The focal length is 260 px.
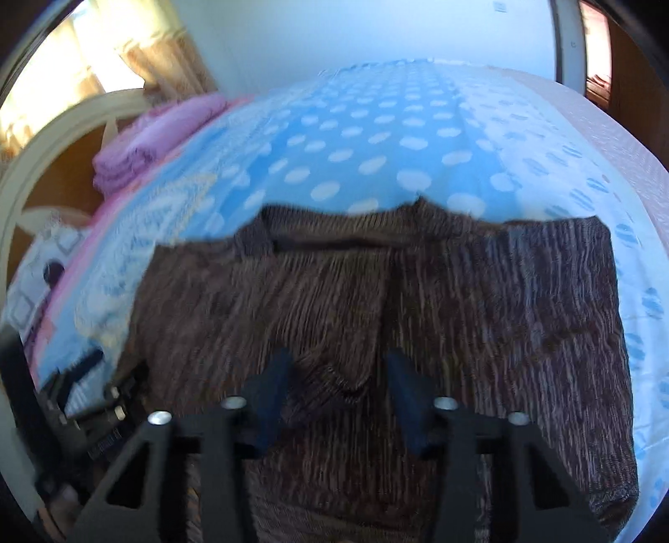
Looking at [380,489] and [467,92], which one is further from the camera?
[467,92]

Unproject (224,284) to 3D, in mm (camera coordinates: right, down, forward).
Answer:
(-89, -2, 190)

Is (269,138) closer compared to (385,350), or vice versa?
(385,350)

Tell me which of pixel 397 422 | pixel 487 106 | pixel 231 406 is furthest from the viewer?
pixel 487 106

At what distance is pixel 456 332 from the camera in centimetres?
11.9

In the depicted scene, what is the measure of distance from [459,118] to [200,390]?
0.419 metres

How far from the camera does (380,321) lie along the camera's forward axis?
13.4 centimetres

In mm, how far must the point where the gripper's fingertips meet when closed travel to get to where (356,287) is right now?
42

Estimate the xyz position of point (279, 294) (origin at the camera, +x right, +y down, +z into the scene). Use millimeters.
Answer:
(-38, 5, 166)

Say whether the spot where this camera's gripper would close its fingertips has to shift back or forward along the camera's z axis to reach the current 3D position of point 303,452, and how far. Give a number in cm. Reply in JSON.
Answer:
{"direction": "back", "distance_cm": 2.2}

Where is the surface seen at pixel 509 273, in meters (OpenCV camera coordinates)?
(0.094, -0.007, 0.119)

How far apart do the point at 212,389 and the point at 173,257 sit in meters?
0.150

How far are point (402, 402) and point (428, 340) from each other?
0.153ft

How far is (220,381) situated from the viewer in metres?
0.142

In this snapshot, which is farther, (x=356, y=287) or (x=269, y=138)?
(x=269, y=138)

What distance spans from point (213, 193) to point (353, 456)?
1.112 feet

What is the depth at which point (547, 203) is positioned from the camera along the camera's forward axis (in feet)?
0.509

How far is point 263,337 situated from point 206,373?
50 mm

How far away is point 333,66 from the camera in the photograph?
1370 millimetres

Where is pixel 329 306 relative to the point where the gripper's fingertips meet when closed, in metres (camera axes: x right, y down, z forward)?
(-0.005, -0.025, 0.018)

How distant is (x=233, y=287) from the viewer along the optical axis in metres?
0.186

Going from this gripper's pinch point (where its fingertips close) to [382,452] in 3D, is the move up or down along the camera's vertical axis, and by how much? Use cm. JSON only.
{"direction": "down", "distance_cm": 3.9}

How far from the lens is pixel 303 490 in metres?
0.096

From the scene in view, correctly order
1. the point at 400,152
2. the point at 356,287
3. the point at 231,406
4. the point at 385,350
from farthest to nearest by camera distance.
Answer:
the point at 400,152 > the point at 356,287 > the point at 385,350 > the point at 231,406

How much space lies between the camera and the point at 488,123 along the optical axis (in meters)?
0.250

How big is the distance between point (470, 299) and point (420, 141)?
0.215 meters

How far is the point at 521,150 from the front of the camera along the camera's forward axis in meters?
0.203
